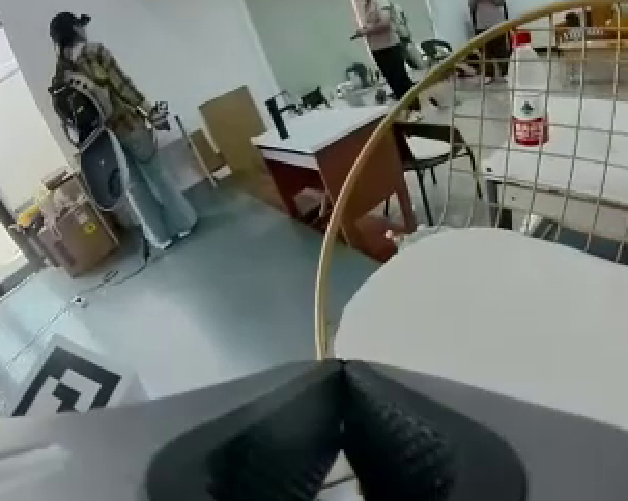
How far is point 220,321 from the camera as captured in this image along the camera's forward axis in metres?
1.25

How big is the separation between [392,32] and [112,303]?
10.995 ft

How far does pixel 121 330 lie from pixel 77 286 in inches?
42.67

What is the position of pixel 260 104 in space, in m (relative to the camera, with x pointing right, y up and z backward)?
(-0.677, 1.749, -3.513)

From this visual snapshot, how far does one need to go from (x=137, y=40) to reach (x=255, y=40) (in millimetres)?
1333

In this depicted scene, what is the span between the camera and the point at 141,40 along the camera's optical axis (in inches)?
103.84

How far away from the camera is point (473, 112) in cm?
272.3

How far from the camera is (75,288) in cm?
212.9

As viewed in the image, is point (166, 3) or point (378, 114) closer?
point (378, 114)

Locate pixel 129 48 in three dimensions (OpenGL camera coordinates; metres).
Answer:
(-1.957, 2.011, -2.611)

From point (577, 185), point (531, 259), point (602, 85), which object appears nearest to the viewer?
point (531, 259)

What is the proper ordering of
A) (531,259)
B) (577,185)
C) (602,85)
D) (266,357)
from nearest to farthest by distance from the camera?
(531,259), (577,185), (266,357), (602,85)

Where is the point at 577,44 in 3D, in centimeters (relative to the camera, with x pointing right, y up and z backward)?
(274.2, 210.7, -217.9)

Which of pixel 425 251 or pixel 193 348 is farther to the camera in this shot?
pixel 193 348

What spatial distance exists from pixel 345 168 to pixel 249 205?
3.779 ft

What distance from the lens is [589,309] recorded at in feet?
0.79

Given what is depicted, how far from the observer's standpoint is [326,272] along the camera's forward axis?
1.322 feet

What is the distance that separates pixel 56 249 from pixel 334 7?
425.7 cm

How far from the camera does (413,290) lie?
358 mm

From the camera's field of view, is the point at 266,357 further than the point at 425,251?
Yes

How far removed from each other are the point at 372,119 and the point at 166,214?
1560 mm

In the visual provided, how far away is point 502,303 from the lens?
29.5cm

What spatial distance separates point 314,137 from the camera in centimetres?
111.0
